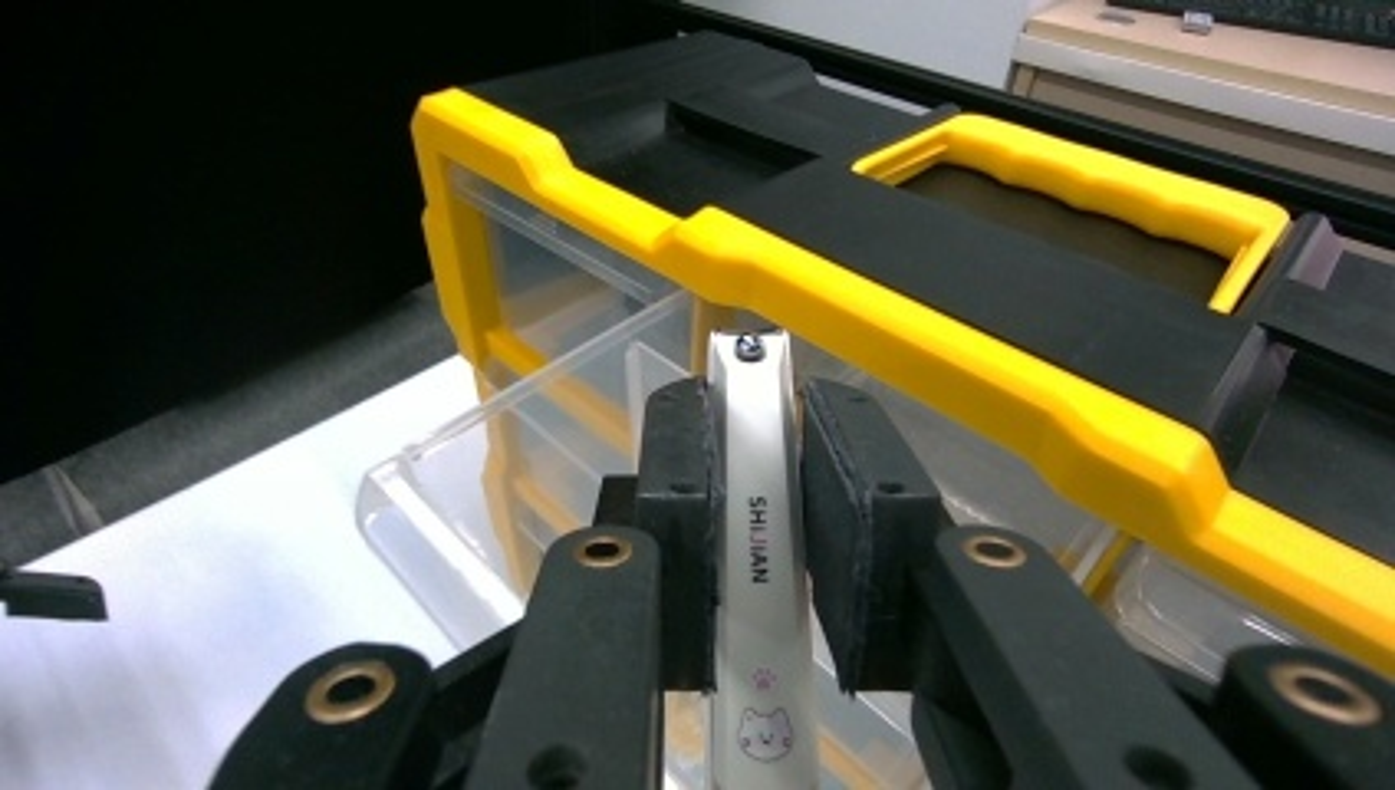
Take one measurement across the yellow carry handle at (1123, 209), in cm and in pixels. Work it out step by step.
Real span ≈ 11.2 cm
Endpoints: (919, 130), (1262, 264)
Span in pixels = √((1262 - 919)² + (264 - 130)²) = 368 px
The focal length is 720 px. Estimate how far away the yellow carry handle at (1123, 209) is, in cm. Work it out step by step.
Depth = focal length · real span / span in pixels = 720 · 11.2 / 368 = 21.9 cm
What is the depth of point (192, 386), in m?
1.407
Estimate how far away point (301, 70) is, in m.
1.219
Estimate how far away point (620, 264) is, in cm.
21.6
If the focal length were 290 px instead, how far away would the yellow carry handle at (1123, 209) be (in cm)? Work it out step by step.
Depth = focal length · real span / span in pixels = 290 · 11.2 / 368 = 8.8 cm
